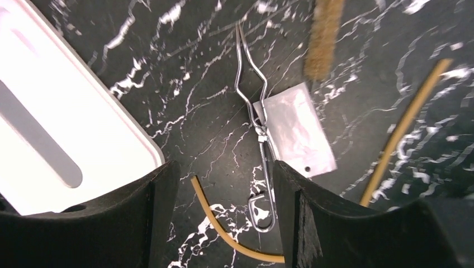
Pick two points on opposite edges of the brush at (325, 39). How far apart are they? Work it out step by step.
True span: about 2.4 cm
Edges: (310, 37), (335, 41)
Span in the image = sqrt((335 - 310)^2 + (41 - 37)^2) = 25 px
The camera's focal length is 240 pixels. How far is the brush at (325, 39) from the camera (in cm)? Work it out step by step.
Distance from the camera = focal length * true span / span in the image = 240 * 2.4 / 25 = 23.0 cm
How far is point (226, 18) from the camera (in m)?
0.259
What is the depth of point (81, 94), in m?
0.287
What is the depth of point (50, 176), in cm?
30.8
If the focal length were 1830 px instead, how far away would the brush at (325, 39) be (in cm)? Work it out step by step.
Distance from the camera = focal length * true span / span in the image = 1830 * 2.4 / 25 = 175.7 cm
